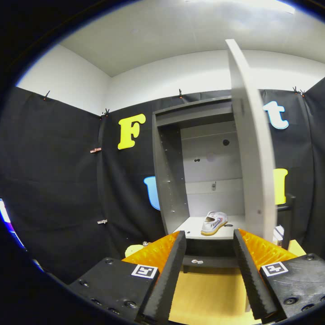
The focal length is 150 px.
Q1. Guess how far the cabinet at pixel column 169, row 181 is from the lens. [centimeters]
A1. 66.0

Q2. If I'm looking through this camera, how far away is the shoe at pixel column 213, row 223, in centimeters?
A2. 55.0

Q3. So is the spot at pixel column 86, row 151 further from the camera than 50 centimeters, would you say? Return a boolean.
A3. true

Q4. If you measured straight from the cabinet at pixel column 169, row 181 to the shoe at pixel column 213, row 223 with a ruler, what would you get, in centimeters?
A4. 28.7

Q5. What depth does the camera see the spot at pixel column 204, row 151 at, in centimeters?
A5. 78.9

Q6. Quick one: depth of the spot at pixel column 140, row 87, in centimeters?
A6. 125.7

